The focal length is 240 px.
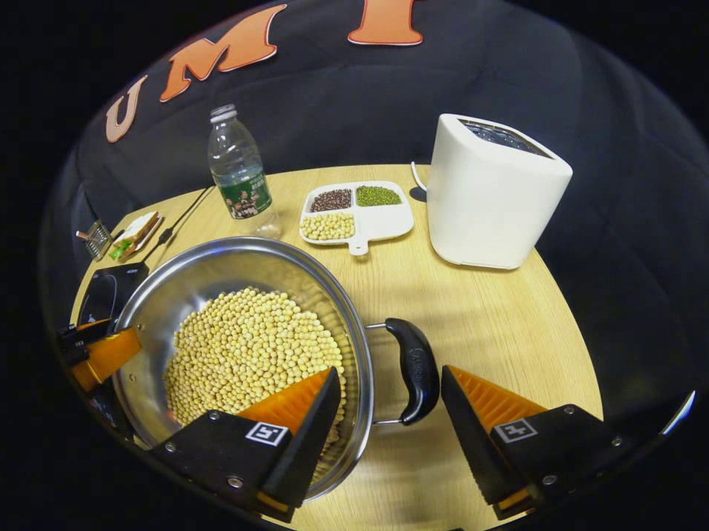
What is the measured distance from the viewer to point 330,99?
0.391 m

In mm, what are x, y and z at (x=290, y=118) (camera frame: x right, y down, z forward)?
(-159, -377, 427)

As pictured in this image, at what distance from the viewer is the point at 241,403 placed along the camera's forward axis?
0.154 meters

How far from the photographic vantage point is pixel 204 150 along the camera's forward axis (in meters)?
0.460

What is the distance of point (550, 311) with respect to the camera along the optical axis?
194 mm

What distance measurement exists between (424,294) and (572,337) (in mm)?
186

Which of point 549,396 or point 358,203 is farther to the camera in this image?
point 358,203

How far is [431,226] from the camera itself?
26.5 centimetres

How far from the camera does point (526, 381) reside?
148mm

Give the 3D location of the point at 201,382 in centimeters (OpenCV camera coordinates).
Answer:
(-15.2, 12.3, 16.5)

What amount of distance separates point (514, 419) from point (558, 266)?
2.489 feet

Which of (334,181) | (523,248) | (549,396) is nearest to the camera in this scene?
(549,396)

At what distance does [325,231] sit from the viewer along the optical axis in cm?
28.7

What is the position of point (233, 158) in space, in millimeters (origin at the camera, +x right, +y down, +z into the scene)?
(-136, -131, 210)

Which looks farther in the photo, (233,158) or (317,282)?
(233,158)

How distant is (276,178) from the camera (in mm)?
482

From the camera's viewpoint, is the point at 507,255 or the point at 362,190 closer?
the point at 507,255

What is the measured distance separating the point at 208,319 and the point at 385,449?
22.0 cm

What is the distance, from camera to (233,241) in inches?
8.30

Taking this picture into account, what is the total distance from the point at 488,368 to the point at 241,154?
13.63 inches

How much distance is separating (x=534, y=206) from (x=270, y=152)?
56.5cm

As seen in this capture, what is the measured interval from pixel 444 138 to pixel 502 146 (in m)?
0.096

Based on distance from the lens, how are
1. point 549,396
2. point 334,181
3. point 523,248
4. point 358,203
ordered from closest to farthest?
point 549,396
point 523,248
point 358,203
point 334,181
